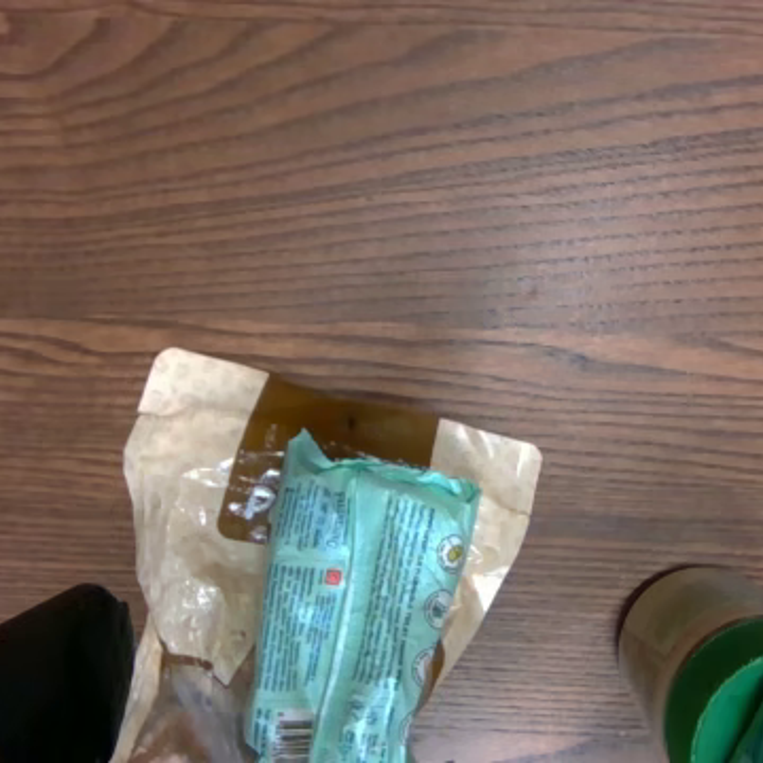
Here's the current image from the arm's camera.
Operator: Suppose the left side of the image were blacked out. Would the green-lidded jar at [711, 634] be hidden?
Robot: No
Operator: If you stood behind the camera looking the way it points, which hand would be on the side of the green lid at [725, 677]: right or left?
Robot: Right
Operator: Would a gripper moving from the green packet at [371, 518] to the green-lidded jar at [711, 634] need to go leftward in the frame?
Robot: No
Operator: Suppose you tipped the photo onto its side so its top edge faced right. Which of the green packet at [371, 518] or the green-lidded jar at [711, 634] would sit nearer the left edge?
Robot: The green-lidded jar
